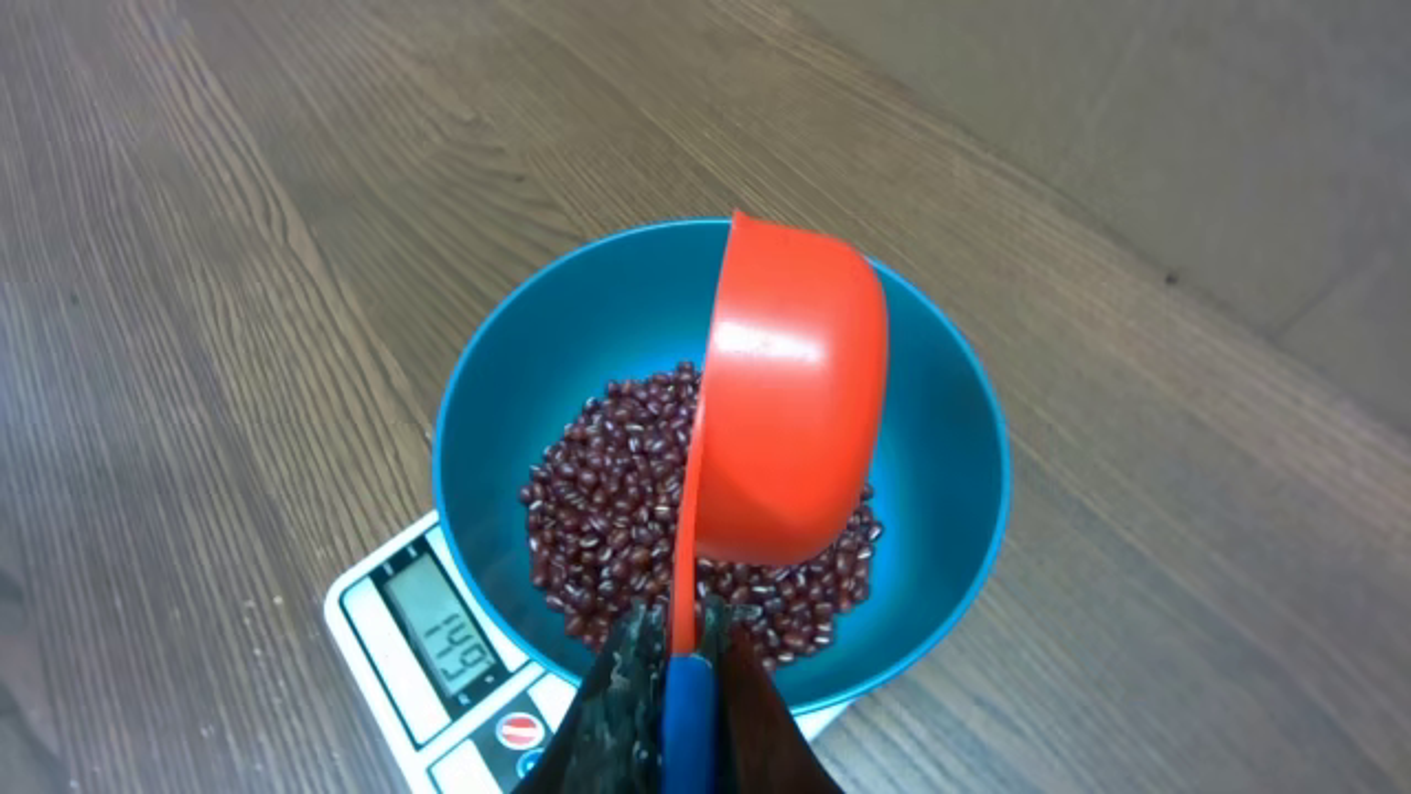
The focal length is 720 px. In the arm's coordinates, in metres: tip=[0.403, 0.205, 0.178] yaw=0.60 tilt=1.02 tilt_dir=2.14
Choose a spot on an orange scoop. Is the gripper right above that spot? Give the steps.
Orange scoop: at (796, 351)
Going straight down, the gripper lands at: (668, 787)
Offset right in the picture ≈ 0.014 m
Offset up in the picture ≈ 0.046 m
Picture right, in the arm's axes = (cos(yaw), sin(yaw)) = (cos(0.60), sin(0.60)) = (0.825, 0.565)
Picture up, in the arm's axes = (-sin(yaw), cos(yaw)) = (-0.565, 0.825)
Move = offset right × picture right + offset up × picture up = 0.014 × (0.825, 0.565) + 0.046 × (-0.565, 0.825) = (-0.014, 0.046) m
Target = tip + move = (0.403, 0.205) + (-0.014, 0.046) = (0.389, 0.251) m
Distance to move = √((-0.014)² + 0.046²) = 0.048 m
Lined up (within 0.02 m)? 0.048 ≥ 0.02, so no
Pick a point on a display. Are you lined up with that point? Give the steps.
Display: at (433, 614)
Going straight down, the gripper lands at: (668, 787)
Offset right in the picture ≈ -0.089 m
Offset up in the picture ≈ 0.054 m
Picture right, in the arm's axes = (cos(yaw), sin(yaw)) = (cos(0.60), sin(0.60)) = (0.825, 0.565)
Picture up, in the arm's axes = (-sin(yaw), cos(yaw)) = (-0.565, 0.825)
Move = offset right × picture right + offset up × picture up = -0.089 × (0.825, 0.565) + 0.054 × (-0.565, 0.825) = (-0.104, -0.006) m
Target = tip + move = (0.403, 0.205) + (-0.104, -0.006) = (0.299, 0.199) m
Distance to move = √((-0.104)² + (-0.006)²) = 0.104 m
Lined up (within 0.02 m)? 0.104 ≥ 0.02, so no
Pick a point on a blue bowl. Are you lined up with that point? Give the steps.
Blue bowl: at (605, 318)
Going straight down, the gripper lands at: (668, 787)
Offset right in the picture ≈ -0.031 m
Offset up in the picture ≈ 0.149 m
Picture right, in the arm's axes = (cos(yaw), sin(yaw)) = (cos(0.60), sin(0.60)) = (0.825, 0.565)
Picture up, in the arm's axes = (-sin(yaw), cos(yaw)) = (-0.565, 0.825)
Move = offset right × picture right + offset up × picture up = -0.031 × (0.825, 0.565) + 0.149 × (-0.565, 0.825) = (-0.110, 0.105) m
Target = tip + move = (0.403, 0.205) + (-0.110, 0.105) = (0.293, 0.310) m
Distance to move = √((-0.110)² + 0.105²) = 0.152 m
Lined up (within 0.02 m)? 0.152 ≥ 0.02, so no
